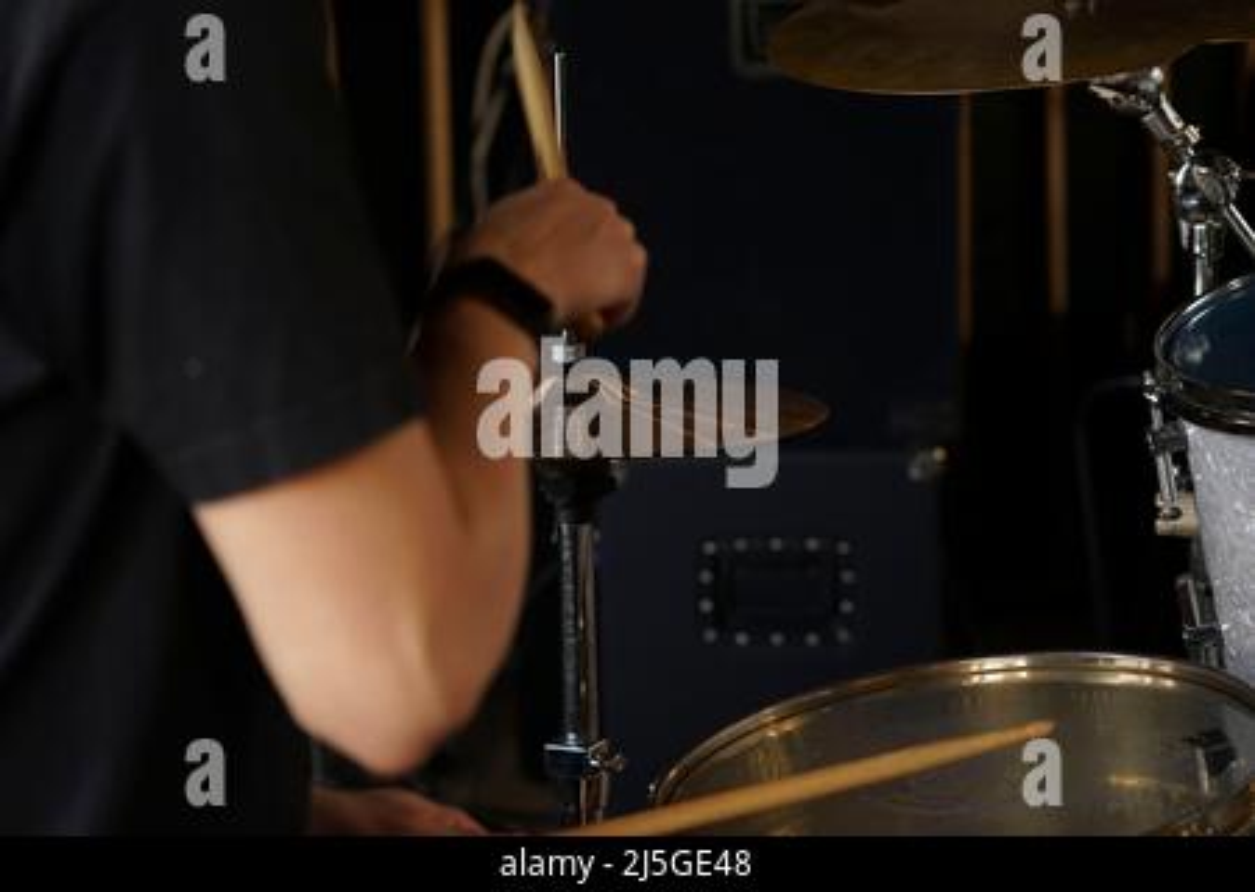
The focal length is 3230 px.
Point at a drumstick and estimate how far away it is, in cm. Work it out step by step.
Position in the image: (812, 784)
Opposite edges: (561, 834), (1052, 728)
Apparent span = √((1052 - 561)² + (834 - 728)²) = 502 px
True span ≈ 26.2 cm
Depth = focal length · true span / apparent span = 3230 · 26.2 / 502 = 168.6 cm
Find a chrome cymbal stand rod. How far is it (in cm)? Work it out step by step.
Position in the image: (578, 597)
Opposite edges: (561, 57), (584, 820)
Apparent span = √((584 - 561)² + (820 - 57)²) = 763 px
True span ≈ 53.0 cm
Depth = focal length · true span / apparent span = 3230 · 53.0 / 763 = 224.4 cm
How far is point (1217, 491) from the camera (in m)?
2.35
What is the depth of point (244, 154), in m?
1.43
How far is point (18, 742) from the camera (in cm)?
155.7
